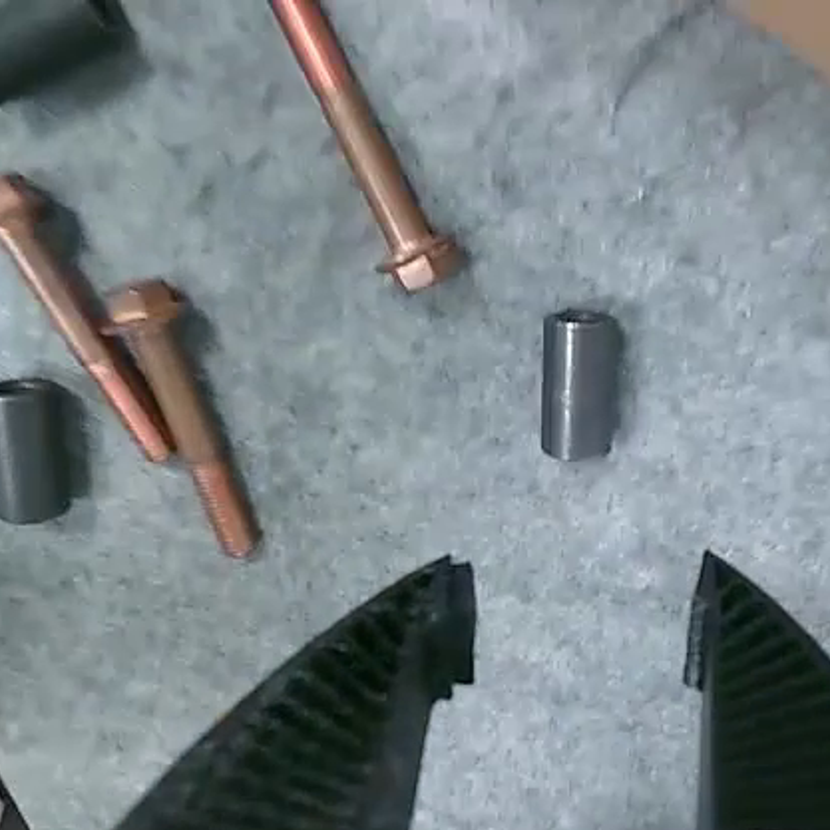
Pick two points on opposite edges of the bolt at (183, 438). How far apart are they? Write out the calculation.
True size ≈ 6.6 cm
Edges: (134, 286), (215, 534)
Apparent size = √((215 - 134)² + (534 - 286)²) = 261 px
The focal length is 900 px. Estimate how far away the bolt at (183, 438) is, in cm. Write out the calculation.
Distance = focal length · true size / apparent size = 900 · 6.6 / 261 = 22.8 cm
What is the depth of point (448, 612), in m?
0.122
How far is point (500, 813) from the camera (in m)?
0.275
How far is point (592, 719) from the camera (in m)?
0.263
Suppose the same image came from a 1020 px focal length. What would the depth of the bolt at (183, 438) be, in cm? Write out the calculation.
Distance = focal length · true size / apparent size = 1020 · 6.6 / 261 = 25.8 cm
